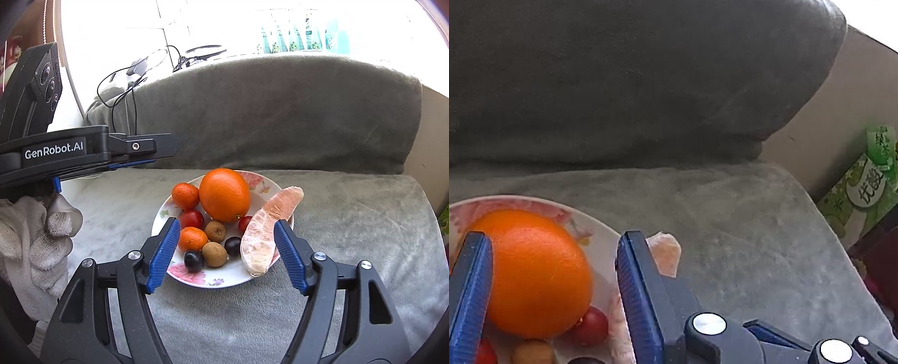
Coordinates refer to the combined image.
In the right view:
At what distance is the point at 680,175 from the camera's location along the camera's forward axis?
1.318 ft

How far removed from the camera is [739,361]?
0.251ft

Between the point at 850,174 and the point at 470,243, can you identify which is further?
the point at 850,174

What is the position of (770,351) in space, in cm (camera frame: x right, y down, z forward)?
(2.2, 3.5, 8.3)

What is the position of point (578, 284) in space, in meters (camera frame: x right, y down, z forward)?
(-0.046, 0.052, 0.209)

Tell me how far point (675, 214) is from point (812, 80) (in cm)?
21.4

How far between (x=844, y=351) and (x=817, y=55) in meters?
0.389

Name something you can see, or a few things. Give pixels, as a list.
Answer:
- peeled pomelo segment [666,248]

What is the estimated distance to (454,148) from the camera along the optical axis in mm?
281

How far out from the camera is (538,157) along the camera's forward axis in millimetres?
325

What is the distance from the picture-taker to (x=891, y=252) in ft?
2.507

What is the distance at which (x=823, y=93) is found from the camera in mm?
547

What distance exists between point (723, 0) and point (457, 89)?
20.3 cm

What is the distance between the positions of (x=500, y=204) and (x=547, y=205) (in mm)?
30

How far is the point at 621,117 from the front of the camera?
35.0cm

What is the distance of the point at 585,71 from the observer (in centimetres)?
29.0

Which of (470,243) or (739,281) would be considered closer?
(470,243)

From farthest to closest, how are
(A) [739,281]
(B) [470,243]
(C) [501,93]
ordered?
1. (A) [739,281]
2. (C) [501,93]
3. (B) [470,243]
